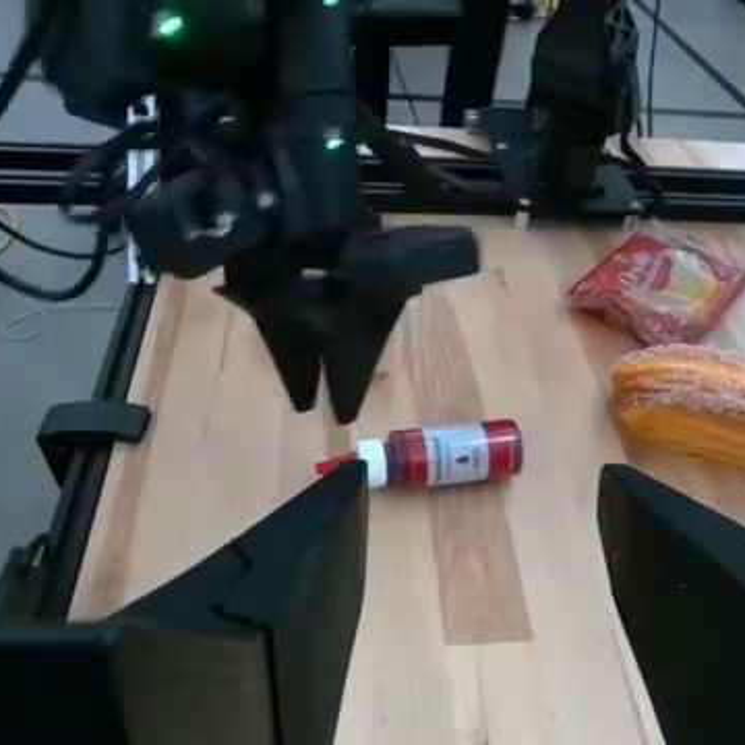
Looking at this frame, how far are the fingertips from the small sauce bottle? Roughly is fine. 28 centimetres
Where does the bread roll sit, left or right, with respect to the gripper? Right
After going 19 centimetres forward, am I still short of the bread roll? Yes
